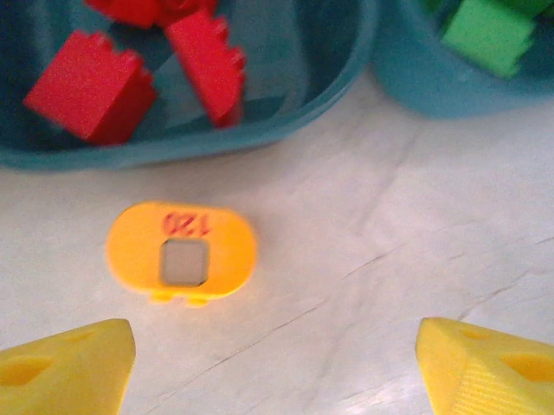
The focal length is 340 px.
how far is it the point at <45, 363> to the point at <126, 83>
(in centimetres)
11.5 cm.

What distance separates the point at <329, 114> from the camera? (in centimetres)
18.3 cm.

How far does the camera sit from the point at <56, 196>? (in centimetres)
17.2 cm.

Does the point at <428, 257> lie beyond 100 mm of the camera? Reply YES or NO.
YES.

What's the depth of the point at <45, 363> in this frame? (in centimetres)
6.9 cm.

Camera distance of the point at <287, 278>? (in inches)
6.9 in.

